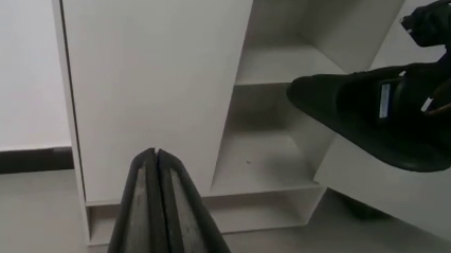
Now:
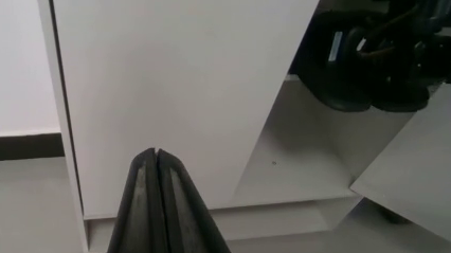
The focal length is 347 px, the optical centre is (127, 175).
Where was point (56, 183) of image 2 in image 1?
[63, 190]
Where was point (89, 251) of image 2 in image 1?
[91, 241]
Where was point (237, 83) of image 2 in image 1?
[202, 79]
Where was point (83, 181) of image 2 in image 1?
[87, 166]
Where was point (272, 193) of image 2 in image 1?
[245, 184]
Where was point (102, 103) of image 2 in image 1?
[102, 95]
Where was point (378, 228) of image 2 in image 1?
[346, 223]
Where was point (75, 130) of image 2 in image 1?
[82, 118]
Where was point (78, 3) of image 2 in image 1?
[86, 19]
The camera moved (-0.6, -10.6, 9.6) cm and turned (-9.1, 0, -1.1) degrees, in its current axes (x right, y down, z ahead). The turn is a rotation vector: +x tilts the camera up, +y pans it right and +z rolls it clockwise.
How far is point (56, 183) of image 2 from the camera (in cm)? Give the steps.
Match in image 1: (63, 190)
Lens distortion: small
With the camera's turn undone = (63, 190) rotated by (9.1, 0, 1.1) degrees = (63, 133)
Shift in y = 133 - 183 = -50 px
Pixels from centre = 133 - 175 = -42 px
Depth = (focal length * move down - pixels from centre * move ahead) / shift = (347 * (-10.6) - (-42) * 9.6) / (-50) = (-3678.2 - (-403.2)) / (-50) = -3275 / (-50) = 65.5 cm
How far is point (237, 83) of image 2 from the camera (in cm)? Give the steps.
Match in image 1: (202, 79)
Lens distortion: small
With the camera's turn undone = (202, 79) rotated by (9.1, 0, 1.1) degrees = (209, 18)
Shift in y = 18 - 83 = -65 px
Pixels from centre = 18 - 175 = -157 px
Depth = (focal length * move down - pixels from centre * move ahead) / shift = (347 * (-10.6) - (-157) * 9.6) / (-65) = (-3678.2 - (-1507.2)) / (-65) = -2171 / (-65) = 33.4 cm
